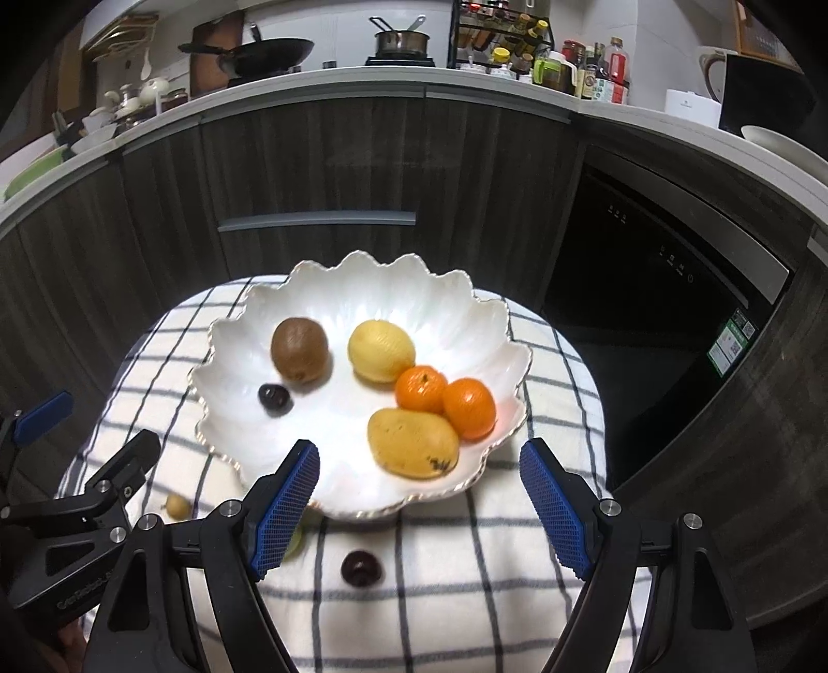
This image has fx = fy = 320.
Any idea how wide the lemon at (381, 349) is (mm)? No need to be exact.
59 millimeters
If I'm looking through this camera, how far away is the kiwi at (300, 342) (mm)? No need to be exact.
268 millimeters
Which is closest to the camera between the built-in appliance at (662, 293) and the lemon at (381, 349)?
The lemon
